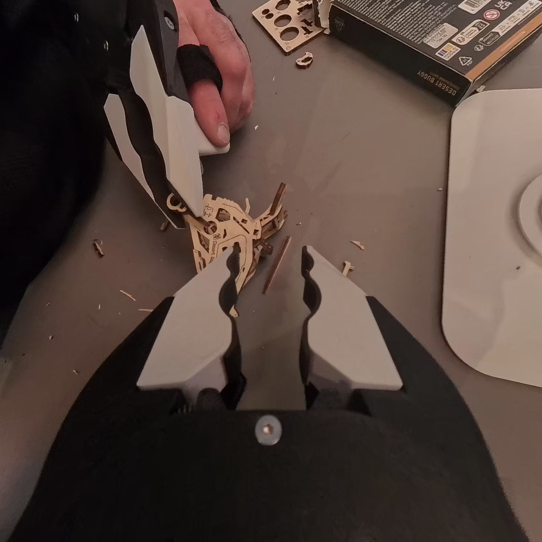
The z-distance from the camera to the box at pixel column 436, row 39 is 190 mm.
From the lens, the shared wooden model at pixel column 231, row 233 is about 157 mm away.
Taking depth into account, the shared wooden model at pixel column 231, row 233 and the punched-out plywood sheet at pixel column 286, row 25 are 287 mm apart.
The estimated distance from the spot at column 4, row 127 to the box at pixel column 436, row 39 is 354 mm.
